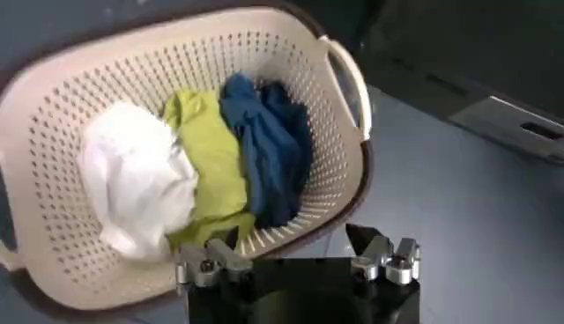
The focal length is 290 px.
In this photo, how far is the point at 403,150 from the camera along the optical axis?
52.4cm

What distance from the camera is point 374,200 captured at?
1.628 ft

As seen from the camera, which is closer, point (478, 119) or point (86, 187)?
point (86, 187)

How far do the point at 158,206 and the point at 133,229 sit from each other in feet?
0.125

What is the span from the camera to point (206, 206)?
0.369m

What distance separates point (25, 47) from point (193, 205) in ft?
1.216

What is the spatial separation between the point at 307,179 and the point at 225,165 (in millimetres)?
115

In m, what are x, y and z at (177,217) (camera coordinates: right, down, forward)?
(-0.125, 0.066, 0.353)

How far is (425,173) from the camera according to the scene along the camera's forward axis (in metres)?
0.519

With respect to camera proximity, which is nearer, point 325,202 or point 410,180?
point 325,202

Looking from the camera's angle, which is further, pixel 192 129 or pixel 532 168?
pixel 532 168

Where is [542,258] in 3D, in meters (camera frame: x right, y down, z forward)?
(0.454, 0.166, 0.501)

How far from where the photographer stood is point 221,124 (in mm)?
400

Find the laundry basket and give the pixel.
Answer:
(53, 114)

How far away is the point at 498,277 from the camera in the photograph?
1.597 feet

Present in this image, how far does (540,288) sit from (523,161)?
221 mm

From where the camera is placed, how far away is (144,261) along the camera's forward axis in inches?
13.60

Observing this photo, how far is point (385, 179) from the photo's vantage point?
50.6 centimetres
